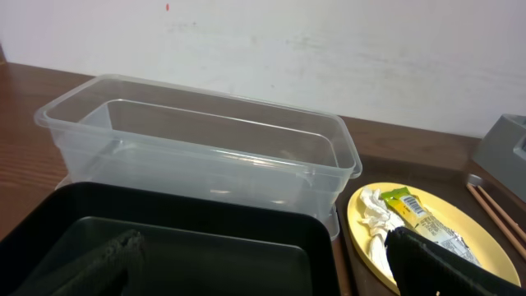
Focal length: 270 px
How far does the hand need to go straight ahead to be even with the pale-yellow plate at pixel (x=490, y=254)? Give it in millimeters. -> 155 mm
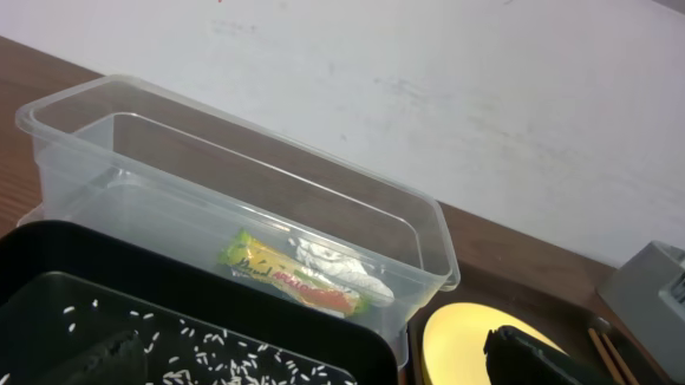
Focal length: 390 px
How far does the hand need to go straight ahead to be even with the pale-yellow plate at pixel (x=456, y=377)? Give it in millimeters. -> 158 mm
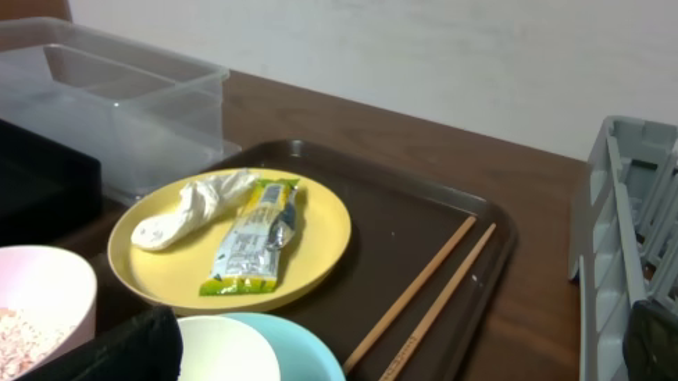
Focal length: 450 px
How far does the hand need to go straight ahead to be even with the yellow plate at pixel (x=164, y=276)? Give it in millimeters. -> 200 mm
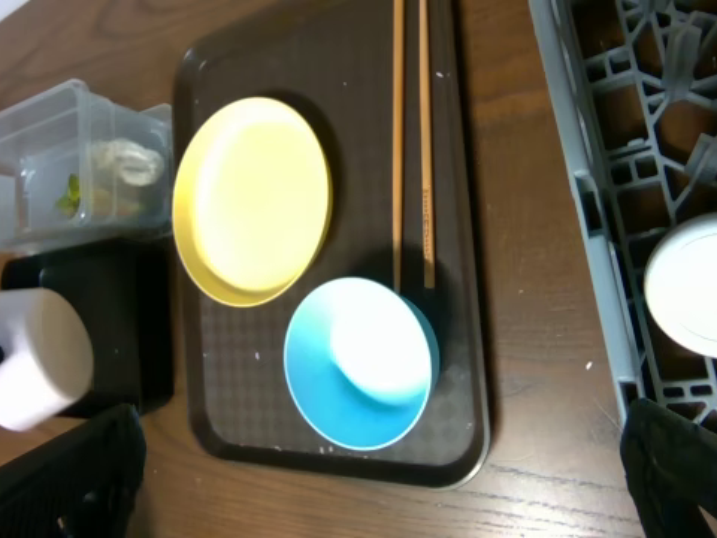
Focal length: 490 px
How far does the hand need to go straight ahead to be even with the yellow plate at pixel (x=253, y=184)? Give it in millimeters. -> 365 mm
